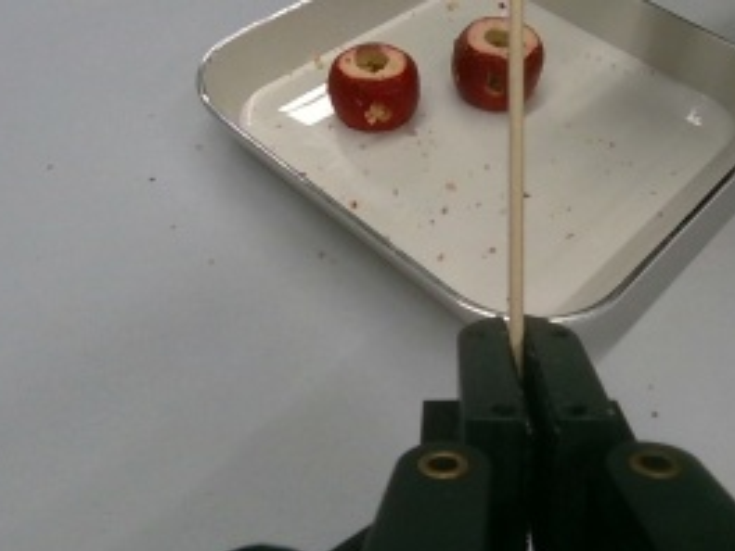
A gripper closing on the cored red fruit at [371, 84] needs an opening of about 2.9 centimetres.
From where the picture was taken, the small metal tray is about 21.5 centimetres away.
